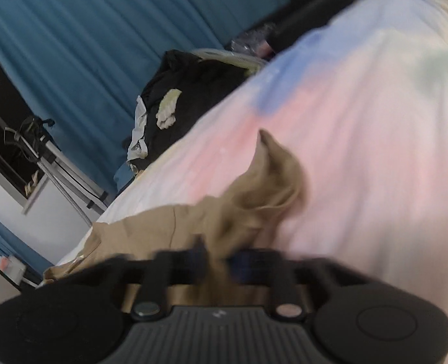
Comparing how far the surface at [34, 235] and the pastel bedspread at pixel [369, 135] are from the camera, the farther is the surface at [34, 235].
The image puts the surface at [230, 108] at a depth of thirty-six centimetres.
In this photo, of the surface at [94, 132] and the surface at [49, 247], the more distant one is the surface at [49, 247].
Comparing the surface at [18, 194] with the surface at [48, 132], the object at greater depth is the surface at [18, 194].
As the crow flies, the surface at [49, 247] to the pastel bedspread at pixel [369, 135] is two hundred one centimetres.
From the viewpoint of this photo, the surface at [362, 12] is thirty centimetres away.
